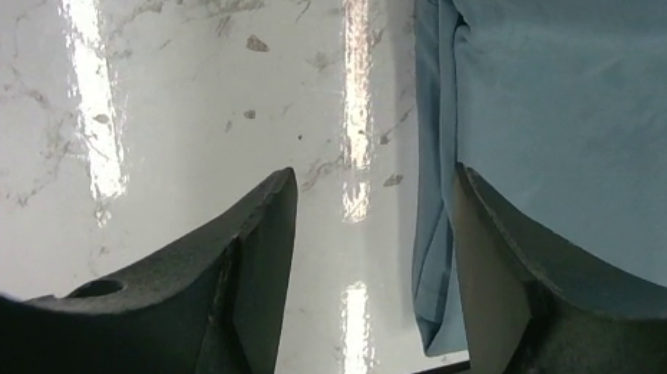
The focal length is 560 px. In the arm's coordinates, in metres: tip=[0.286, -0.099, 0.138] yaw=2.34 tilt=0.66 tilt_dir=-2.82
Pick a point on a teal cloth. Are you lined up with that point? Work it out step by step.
Teal cloth: pixel (633, 92)
Where the gripper would land if lowered straight down: (287, 75)
Error right in the picture ≈ 0.174 m
Error up in the picture ≈ -0.016 m
Picture right, in the arm's axes = (cos(yaw), sin(yaw)) = (cos(2.34), sin(2.34)) = (-0.696, 0.718)
Picture up, in the arm's axes = (-sin(yaw), cos(yaw)) = (-0.718, -0.696)
Move = error right × picture right + error up × picture up = 0.174 × (-0.696, 0.718) + (-0.016) × (-0.718, -0.696) = (-0.110, 0.136) m
Goal = tip + move = (0.286, -0.099) + (-0.110, 0.136) = (0.176, 0.037) m
Length of the move = √((-0.110)² + 0.136²) = 0.175 m
Lined up (within 0.02 m)? 0.175 ≥ 0.02, so no
